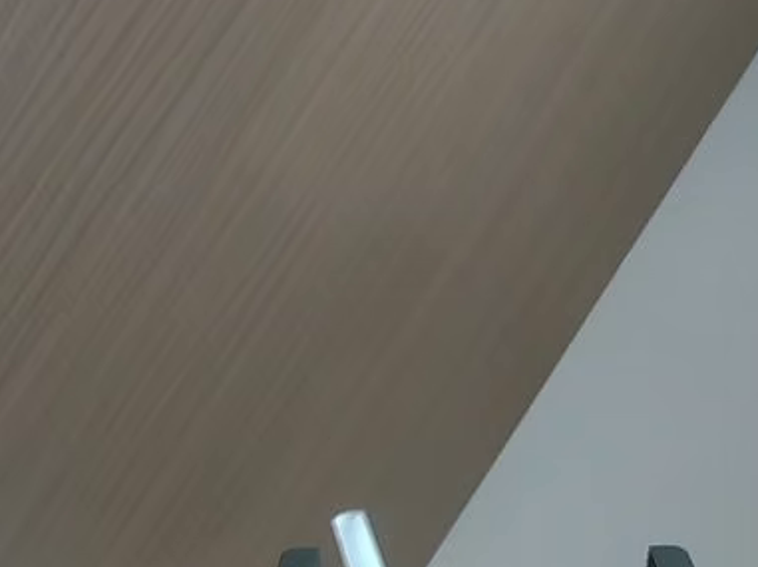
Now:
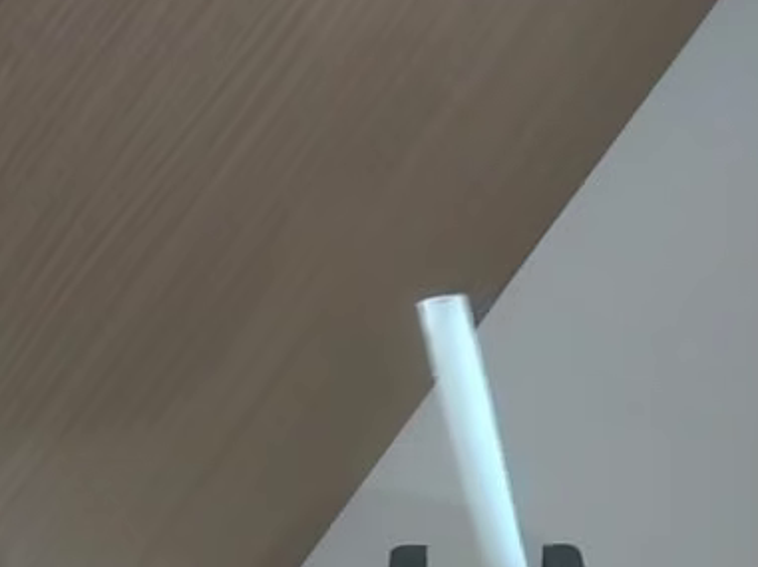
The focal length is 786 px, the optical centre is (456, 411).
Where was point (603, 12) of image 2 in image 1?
[592, 164]
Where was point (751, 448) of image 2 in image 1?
out of view
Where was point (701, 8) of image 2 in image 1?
[694, 141]
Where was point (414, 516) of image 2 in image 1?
out of view
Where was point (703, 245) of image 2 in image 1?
[714, 356]
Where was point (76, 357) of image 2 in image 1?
[133, 509]
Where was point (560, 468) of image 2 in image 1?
out of view
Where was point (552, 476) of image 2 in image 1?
out of view
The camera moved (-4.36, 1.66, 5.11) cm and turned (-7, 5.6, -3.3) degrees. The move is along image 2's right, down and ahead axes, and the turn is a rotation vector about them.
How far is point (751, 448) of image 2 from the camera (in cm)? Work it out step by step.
In image 1: out of view, so can't triangulate
Depth ≈ 64.9 cm
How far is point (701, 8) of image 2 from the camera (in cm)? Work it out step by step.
In image 1: (694, 141)
Lens distortion: small
With the camera's turn undone = (694, 141) rotated by (7, -5.6, 3.3) degrees = (640, 50)
Parallax in x = 640 − 701 = -61 px
Pixels from centre = 640 − 456 = 184 px
Depth = (focal length × move right − pixels from centre × move ahead) / parallax = (786 × (-4.36) − 184 × 5.11) / (-61) = (-3426.96 − 940.24) / (-61) = -4367.2 / (-61) = 71.6 cm
